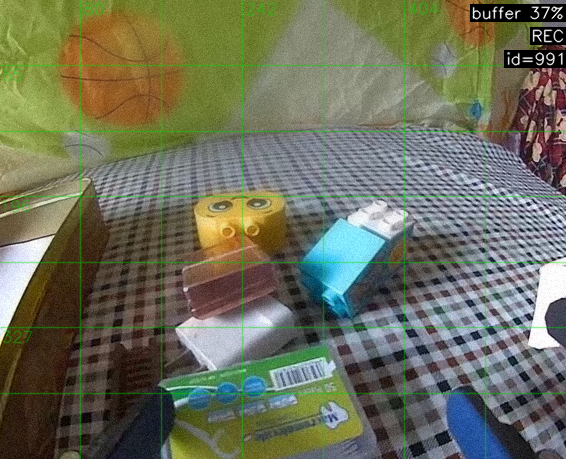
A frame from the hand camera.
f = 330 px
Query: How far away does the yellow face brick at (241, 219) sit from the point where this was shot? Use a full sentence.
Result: Relative to the camera, the yellow face brick at (241, 219) sits at a depth of 0.212 m.
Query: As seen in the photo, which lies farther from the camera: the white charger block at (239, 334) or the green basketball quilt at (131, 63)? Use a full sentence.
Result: Comparing the white charger block at (239, 334) with the green basketball quilt at (131, 63), the object at greater depth is the green basketball quilt.
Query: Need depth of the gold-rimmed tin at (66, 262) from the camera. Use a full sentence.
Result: The gold-rimmed tin at (66, 262) has a depth from the camera of 0.172 m.
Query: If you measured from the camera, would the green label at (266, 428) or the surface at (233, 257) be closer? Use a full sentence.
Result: For the green label at (266, 428) versus the surface at (233, 257), closer to the camera is the green label at (266, 428).
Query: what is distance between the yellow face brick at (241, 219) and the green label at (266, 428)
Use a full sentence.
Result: The real-world distance between the yellow face brick at (241, 219) and the green label at (266, 428) is approximately 0.137 m.
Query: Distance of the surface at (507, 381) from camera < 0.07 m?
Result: no
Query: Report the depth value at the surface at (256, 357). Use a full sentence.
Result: The estimated depth of the surface at (256, 357) from the camera is 0.142 m.
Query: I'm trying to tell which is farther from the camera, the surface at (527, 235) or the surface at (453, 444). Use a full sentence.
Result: Given the surface at (527, 235) and the surface at (453, 444), the farther one from the lens is the surface at (527, 235).
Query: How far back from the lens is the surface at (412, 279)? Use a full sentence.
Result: The distance from the camera to the surface at (412, 279) is 0.205 m.
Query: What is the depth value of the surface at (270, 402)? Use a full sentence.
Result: The depth at the surface at (270, 402) is 0.108 m.
